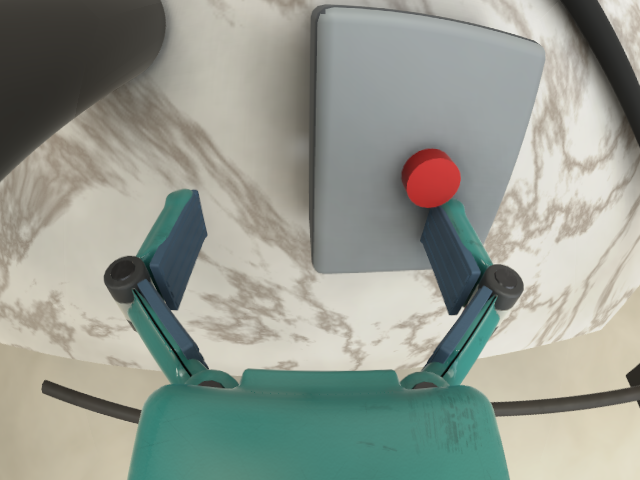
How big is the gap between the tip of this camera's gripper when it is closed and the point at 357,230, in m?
0.020

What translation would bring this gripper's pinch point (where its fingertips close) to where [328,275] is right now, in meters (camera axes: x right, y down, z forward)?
(0.008, 0.036, 0.096)

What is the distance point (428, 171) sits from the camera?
11.2cm

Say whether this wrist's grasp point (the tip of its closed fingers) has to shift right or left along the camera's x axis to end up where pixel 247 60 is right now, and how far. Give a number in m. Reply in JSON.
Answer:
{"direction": "left", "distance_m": 0.032}

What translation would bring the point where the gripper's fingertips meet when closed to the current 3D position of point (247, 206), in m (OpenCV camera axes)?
(-0.041, -0.009, 0.052)

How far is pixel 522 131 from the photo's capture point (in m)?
0.110

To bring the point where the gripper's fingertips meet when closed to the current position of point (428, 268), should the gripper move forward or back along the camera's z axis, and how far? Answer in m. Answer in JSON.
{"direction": "forward", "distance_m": 0.024}

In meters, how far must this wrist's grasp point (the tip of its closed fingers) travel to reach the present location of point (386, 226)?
0.031

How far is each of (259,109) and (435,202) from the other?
0.094m

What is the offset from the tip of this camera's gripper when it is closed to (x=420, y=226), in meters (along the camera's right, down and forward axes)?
(0.047, 0.005, 0.005)

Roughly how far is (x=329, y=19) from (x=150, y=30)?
0.244 feet

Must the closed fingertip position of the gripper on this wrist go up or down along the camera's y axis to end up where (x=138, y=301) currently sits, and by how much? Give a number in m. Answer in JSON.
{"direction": "down", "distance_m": 0.029}

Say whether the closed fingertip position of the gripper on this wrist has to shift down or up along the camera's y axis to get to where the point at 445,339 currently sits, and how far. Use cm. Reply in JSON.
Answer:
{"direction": "down", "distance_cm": 3.7}

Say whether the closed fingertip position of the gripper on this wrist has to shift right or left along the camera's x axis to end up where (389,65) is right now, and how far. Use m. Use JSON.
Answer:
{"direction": "right", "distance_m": 0.024}

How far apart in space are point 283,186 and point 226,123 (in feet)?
0.158

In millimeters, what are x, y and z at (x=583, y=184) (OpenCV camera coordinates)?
(200, -42, 189)

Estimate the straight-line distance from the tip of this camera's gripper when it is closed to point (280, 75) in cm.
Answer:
6.8

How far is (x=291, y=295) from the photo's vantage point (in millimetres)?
245

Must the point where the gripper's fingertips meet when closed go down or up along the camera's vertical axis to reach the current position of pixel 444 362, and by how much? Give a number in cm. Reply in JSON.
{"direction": "down", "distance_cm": 4.4}

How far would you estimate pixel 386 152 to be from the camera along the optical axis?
0.116 m
